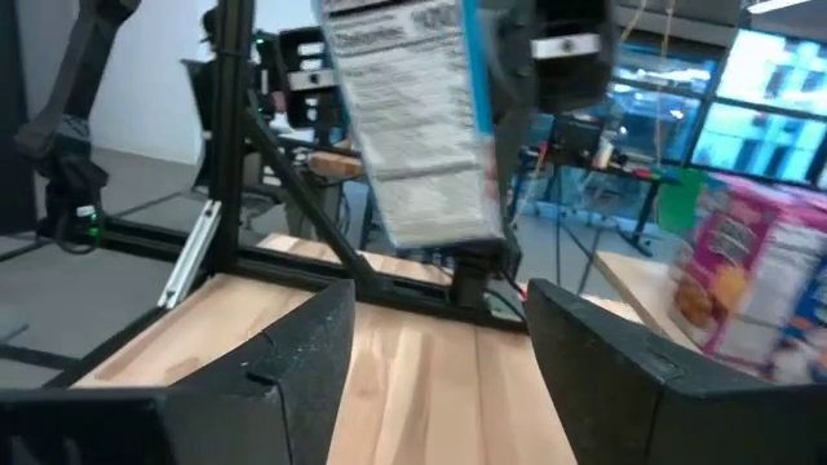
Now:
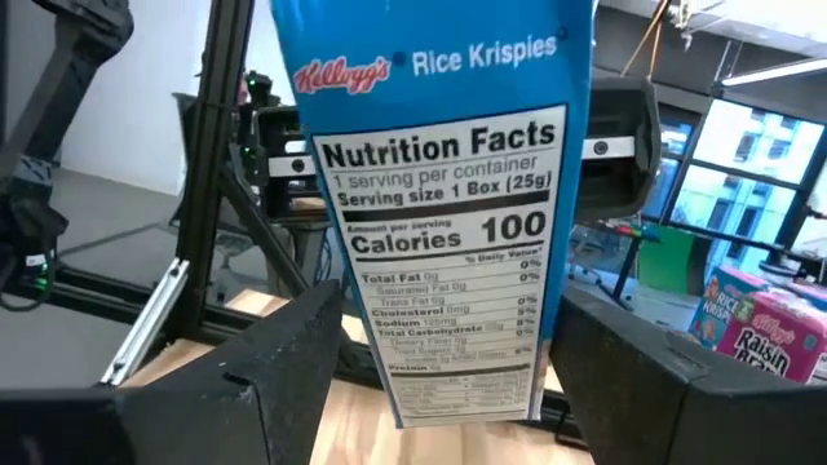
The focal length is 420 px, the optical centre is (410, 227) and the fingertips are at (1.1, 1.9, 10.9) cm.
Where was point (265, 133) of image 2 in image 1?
[285, 53]
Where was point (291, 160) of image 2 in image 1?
[309, 75]
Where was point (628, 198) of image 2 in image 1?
[591, 93]
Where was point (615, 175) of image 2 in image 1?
[581, 73]
